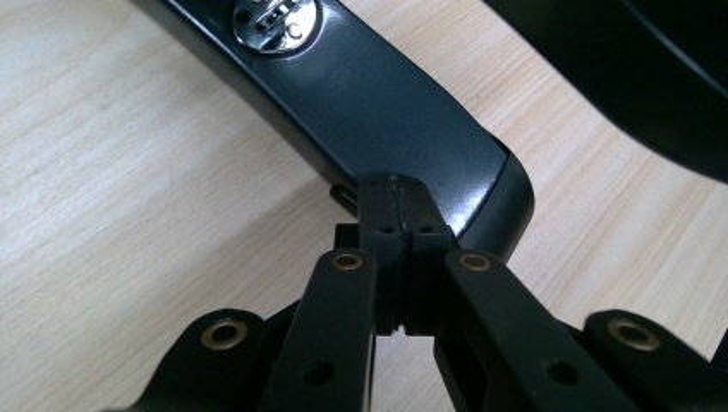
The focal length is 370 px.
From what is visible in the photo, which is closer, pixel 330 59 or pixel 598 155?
pixel 330 59

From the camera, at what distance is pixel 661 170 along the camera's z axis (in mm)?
171

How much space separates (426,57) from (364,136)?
0.181ft

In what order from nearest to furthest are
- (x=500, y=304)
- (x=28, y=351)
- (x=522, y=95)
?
(x=500, y=304), (x=28, y=351), (x=522, y=95)

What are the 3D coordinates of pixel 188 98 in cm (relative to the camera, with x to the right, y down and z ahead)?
(-5.2, -3.2, 11.0)

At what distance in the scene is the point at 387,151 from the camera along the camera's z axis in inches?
4.19

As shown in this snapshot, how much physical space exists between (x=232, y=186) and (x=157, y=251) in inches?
1.05

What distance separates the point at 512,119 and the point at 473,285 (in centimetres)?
10.3

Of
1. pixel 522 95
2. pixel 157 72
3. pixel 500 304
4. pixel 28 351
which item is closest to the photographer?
pixel 500 304

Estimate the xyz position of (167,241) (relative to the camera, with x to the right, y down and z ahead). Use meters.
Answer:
(-0.054, 0.010, 0.102)

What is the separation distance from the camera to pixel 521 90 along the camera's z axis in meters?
0.15

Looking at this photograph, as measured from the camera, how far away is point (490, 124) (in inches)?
5.65

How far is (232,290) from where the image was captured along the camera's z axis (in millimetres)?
105

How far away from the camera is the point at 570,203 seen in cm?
15.0

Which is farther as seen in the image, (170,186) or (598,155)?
(598,155)

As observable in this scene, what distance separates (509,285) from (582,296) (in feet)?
0.33

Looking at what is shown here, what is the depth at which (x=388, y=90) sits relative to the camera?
4.33 inches

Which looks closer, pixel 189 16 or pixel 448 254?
pixel 448 254

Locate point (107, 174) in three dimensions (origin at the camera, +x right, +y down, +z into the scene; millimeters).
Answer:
(-69, -9, 100)

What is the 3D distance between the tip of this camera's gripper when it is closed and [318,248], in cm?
2.6

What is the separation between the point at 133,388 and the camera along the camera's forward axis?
3.68 inches

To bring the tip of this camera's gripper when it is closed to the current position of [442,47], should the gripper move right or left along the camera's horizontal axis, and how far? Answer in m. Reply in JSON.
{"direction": "right", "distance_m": 0.020}

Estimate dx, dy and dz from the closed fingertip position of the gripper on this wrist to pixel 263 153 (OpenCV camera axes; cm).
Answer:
(-4.1, -1.8, 0.3)

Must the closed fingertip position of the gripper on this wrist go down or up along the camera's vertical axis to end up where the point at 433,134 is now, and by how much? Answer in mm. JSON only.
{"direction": "up", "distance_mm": 23}

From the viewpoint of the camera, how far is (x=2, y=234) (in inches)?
3.57

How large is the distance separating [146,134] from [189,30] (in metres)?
0.04

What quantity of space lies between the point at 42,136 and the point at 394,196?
0.306 ft
